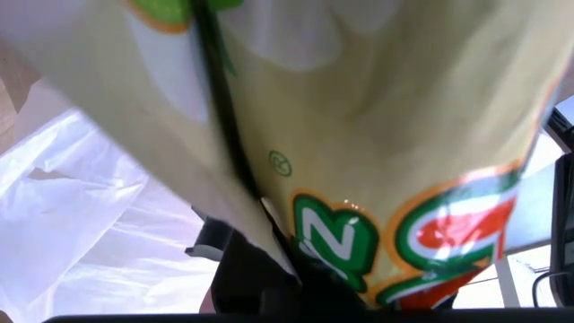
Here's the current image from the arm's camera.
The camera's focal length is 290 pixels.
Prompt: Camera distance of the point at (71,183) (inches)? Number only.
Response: 10.0

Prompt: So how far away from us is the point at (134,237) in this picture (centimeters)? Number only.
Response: 32.2

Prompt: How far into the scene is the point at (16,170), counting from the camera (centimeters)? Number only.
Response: 20.6

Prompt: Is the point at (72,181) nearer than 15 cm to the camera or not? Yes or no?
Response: no

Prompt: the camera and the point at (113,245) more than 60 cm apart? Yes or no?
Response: no

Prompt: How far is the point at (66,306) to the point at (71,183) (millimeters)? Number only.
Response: 99

